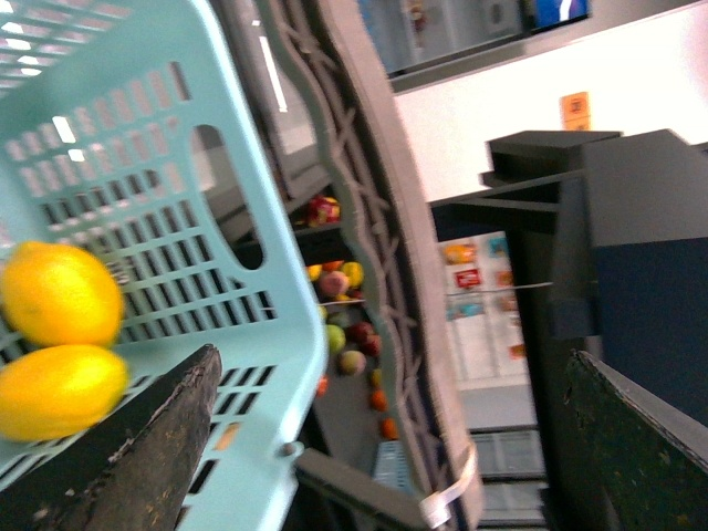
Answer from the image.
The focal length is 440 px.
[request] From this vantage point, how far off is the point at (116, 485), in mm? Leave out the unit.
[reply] 64
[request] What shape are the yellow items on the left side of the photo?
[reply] They are rounded ovals.
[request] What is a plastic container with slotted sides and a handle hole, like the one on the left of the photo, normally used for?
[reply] Holding and carrying items
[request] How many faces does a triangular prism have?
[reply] Five
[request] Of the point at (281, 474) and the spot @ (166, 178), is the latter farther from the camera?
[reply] Yes.
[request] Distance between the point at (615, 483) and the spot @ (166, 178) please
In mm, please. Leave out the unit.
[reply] 312
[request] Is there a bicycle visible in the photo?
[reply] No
